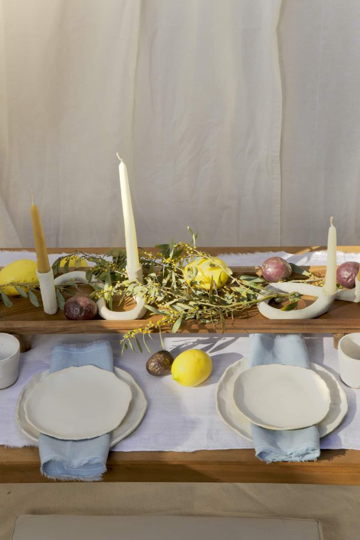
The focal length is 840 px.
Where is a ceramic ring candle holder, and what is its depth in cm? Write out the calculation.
Pixel: (101, 302)
Endpoints: (59, 275), (146, 311)
Size in pixels = √((146 - 59)² + (311 - 275)²) = 94 px
Actual size ≈ 19.5 cm
Depth = focal length · actual size / size in pixels = 840 · 19.5 / 94 = 174.3 cm
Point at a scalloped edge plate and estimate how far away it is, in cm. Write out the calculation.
Pixel: (245, 424)
Endpoints: (216, 399), (347, 404)
Size in pixels = √((347 - 216)² + (404 - 399)²) = 131 px
Actual size ≈ 25.7 cm
Depth = focal length · actual size / size in pixels = 840 · 25.7 / 131 = 164.8 cm
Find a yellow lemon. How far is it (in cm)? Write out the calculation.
Pixel: (206, 272)
Endpoints: (183, 272), (230, 273)
Size in pixels = √((230 - 183)² + (273 - 272)²) = 47 px
Actual size ≈ 10.1 cm
Depth = focal length · actual size / size in pixels = 840 · 10.1 / 47 = 180.5 cm
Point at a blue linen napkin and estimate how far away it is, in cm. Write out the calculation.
Pixel: (84, 449)
Endpoints: (71, 479), (84, 345)
Size in pixels = √((84 - 71)² + (479 - 345)²) = 135 px
Actual size ≈ 25.0 cm
Depth = focal length · actual size / size in pixels = 840 · 25.0 / 135 = 155.6 cm
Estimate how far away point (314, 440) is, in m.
1.542
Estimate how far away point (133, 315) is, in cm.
173.5
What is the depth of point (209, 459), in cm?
154.2
